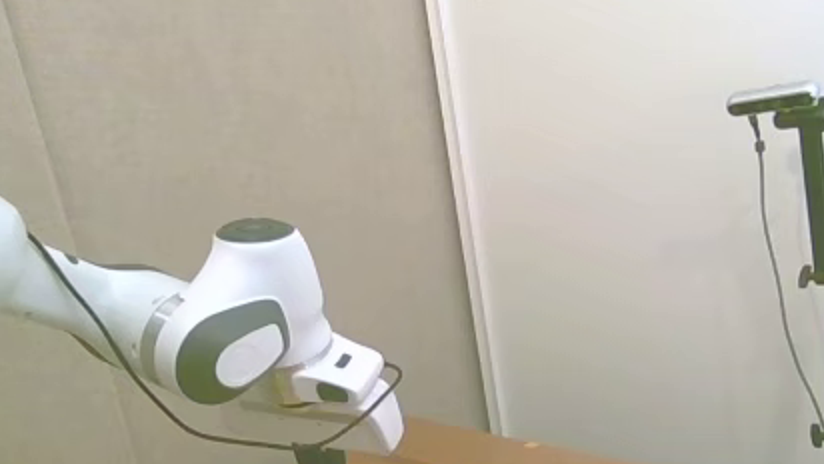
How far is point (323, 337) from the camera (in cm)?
76.3
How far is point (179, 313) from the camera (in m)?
0.653
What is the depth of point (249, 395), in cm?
81.6
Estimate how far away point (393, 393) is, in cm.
80.7
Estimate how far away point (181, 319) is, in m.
0.649
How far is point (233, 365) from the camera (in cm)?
66.3
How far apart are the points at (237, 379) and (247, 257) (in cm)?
10.5
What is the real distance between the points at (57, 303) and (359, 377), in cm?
26.2
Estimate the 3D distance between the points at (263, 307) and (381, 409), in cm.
16.5
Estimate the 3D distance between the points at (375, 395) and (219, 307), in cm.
18.5
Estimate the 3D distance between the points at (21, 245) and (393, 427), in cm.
38.5
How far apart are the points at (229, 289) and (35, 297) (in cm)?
14.5
